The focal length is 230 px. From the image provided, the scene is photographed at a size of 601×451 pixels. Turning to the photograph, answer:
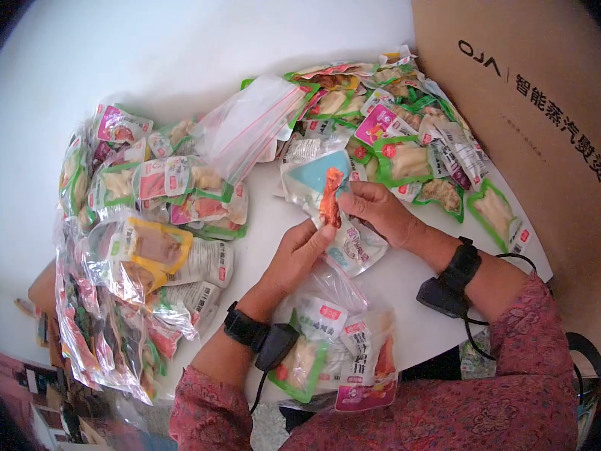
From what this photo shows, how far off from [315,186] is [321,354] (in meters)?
0.200

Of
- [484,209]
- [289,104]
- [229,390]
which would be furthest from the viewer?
[289,104]

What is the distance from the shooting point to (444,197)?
29.5 cm

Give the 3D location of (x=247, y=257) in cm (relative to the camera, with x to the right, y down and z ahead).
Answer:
(-8.9, 5.3, 37.7)

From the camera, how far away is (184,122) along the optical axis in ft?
1.349

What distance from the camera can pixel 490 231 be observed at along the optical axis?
0.877 ft

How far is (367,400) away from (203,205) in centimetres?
37.8

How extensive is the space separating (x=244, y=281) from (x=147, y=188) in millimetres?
230

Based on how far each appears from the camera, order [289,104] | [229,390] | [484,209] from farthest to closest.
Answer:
1. [289,104]
2. [484,209]
3. [229,390]

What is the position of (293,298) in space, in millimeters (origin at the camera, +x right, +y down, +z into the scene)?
(-10, 100, 307)

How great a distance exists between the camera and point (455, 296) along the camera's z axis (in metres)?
0.229

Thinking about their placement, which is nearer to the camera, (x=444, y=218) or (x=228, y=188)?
(x=444, y=218)

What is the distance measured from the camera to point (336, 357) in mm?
244

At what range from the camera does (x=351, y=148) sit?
38.8 cm

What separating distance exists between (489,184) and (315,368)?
0.393m

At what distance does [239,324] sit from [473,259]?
0.300 meters

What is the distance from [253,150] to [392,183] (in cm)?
23.5

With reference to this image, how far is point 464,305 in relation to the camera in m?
0.225

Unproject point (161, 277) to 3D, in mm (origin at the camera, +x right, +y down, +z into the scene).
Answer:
(-192, 71, 273)

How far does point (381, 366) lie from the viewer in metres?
0.235

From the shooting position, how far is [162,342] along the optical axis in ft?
1.033

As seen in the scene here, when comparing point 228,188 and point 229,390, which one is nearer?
point 229,390
